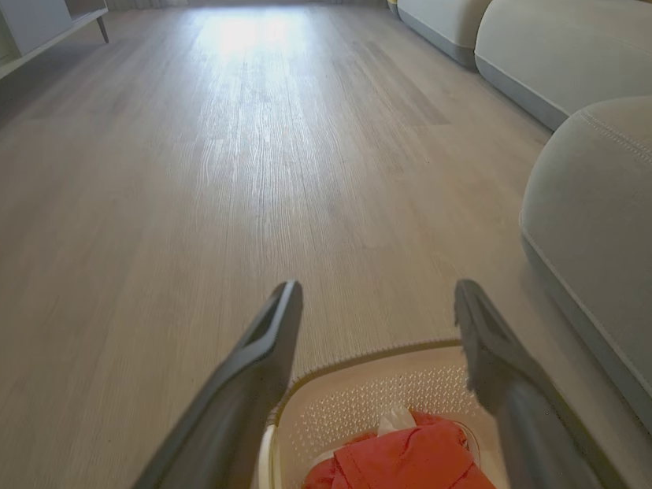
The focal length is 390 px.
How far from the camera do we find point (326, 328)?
0.668m

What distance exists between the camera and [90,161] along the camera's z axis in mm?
1147

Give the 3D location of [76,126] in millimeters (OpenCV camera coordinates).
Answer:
(-774, -371, 1321)

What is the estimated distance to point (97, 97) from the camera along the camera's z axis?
1523mm

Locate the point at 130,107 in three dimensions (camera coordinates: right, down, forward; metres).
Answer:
(-0.669, -0.474, 1.439)

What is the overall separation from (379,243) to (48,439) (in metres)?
0.610

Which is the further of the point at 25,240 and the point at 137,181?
the point at 137,181

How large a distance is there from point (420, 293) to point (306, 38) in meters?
1.898

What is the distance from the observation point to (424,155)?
3.604ft

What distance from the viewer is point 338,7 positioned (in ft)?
9.174

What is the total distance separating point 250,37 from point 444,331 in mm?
2075

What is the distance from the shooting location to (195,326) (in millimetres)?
697

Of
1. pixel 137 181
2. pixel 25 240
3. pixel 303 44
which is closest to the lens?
pixel 25 240

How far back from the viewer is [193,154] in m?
1.160

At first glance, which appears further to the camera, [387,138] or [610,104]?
[387,138]

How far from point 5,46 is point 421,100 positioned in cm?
135.7

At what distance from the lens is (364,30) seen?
228.3 cm

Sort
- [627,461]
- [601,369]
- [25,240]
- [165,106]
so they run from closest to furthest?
[627,461]
[601,369]
[25,240]
[165,106]

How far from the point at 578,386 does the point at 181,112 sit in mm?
1377

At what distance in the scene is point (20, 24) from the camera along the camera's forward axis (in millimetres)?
1354

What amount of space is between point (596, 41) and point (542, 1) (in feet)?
1.245

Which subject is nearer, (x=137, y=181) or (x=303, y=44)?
(x=137, y=181)

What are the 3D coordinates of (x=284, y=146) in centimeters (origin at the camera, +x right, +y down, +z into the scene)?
(-12.1, -29.3, 118.3)
